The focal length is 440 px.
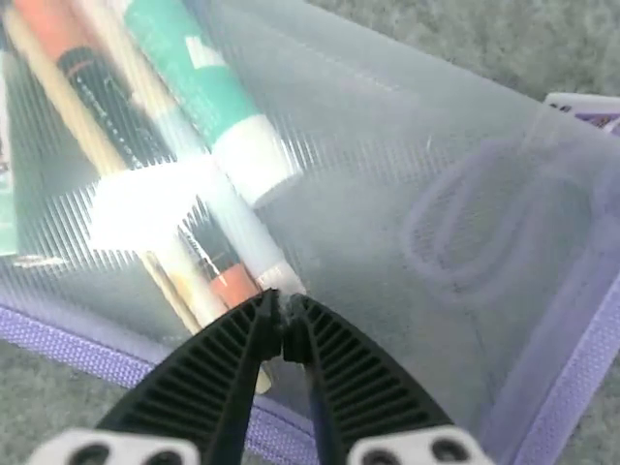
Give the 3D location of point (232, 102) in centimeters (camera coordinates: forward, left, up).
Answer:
(13.3, 2.6, 4.0)

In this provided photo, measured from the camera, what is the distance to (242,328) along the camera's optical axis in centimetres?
11.3

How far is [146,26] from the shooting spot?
5.19 inches

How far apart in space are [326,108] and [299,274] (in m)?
0.06

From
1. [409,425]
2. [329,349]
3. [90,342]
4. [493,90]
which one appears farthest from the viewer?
[493,90]

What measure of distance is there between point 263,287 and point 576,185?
10.9 cm

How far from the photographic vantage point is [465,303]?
140 mm

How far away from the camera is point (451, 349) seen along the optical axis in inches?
5.43

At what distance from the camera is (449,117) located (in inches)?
5.80

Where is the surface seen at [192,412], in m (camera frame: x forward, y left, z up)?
(0.083, 0.024, -0.034)

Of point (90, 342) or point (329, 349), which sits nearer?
point (329, 349)

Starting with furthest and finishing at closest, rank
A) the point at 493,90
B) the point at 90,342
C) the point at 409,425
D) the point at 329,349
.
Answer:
the point at 493,90, the point at 90,342, the point at 329,349, the point at 409,425

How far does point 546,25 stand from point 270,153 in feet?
0.35

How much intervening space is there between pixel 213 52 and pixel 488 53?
3.64 inches

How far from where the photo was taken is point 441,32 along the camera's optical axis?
0.494ft

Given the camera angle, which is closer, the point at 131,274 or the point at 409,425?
the point at 409,425

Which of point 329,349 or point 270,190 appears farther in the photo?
point 270,190

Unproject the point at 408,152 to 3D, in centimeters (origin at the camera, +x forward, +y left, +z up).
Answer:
(14.5, -2.9, 2.7)

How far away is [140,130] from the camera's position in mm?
133

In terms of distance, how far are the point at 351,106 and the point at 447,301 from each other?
0.234ft

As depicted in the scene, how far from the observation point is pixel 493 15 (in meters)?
0.15

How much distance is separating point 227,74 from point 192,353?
85 millimetres

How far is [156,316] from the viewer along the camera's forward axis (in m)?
0.13
